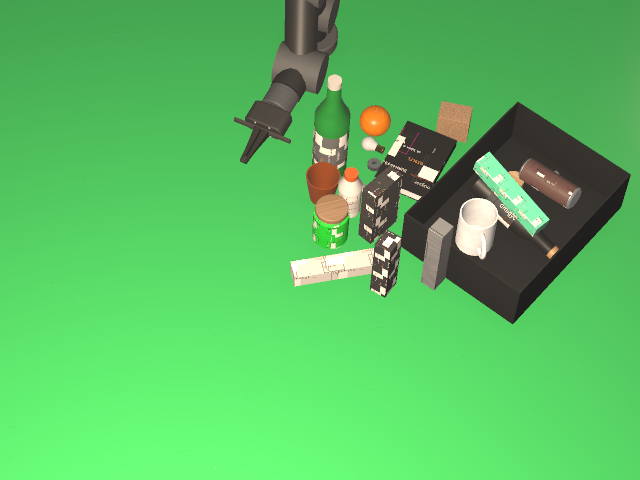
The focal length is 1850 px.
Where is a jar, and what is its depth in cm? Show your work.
Location: (330, 221)
Opposite edges: (329, 248), (332, 194)
Span in the image = sqrt((332 - 329)**2 + (248 - 194)**2) = 54 px
Real span ~ 11.9 cm
Distance = focal length * real span / span in the image = 1850 * 11.9 / 54 = 407.7 cm
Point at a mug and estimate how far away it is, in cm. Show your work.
Location: (476, 227)
Opposite edges: (470, 254), (481, 199)
Span in the image = sqrt((481 - 470)**2 + (254 - 199)**2) = 56 px
Real span ~ 11.9 cm
Distance = focal length * real span / span in the image = 1850 * 11.9 / 56 = 393.1 cm
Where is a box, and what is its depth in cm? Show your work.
Location: (454, 121)
Opposite edges: (450, 137), (457, 104)
Span in the image = sqrt((457 - 450)**2 + (137 - 104)**2) = 34 px
Real span ~ 7.6 cm
Distance = focal length * real span / span in the image = 1850 * 7.6 / 34 = 413.5 cm
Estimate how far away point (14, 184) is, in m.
4.019
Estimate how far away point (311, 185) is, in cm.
395.3
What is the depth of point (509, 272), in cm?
393.4
